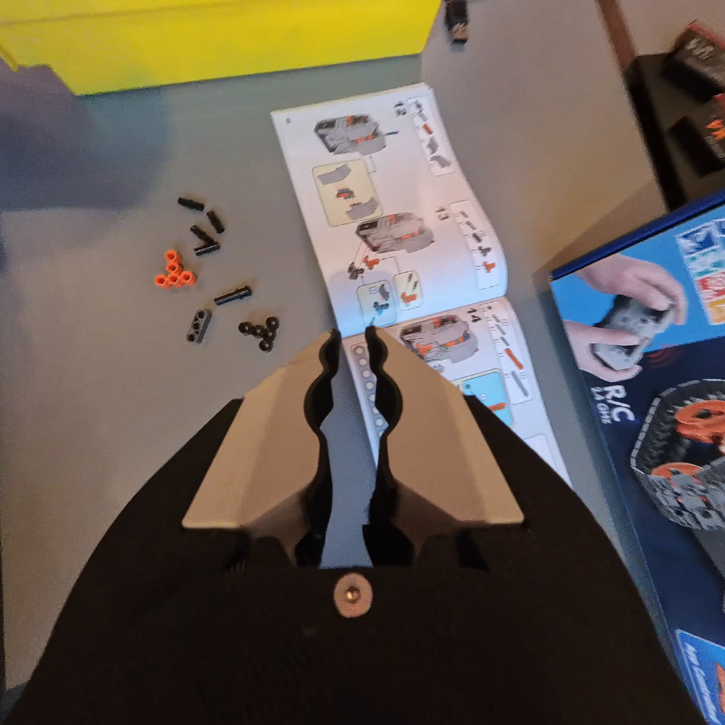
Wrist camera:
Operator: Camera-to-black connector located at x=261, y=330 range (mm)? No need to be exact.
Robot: About 221 millimetres
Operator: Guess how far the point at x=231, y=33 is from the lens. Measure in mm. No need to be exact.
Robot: About 221 millimetres
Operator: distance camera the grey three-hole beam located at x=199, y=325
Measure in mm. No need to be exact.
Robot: About 218 millimetres
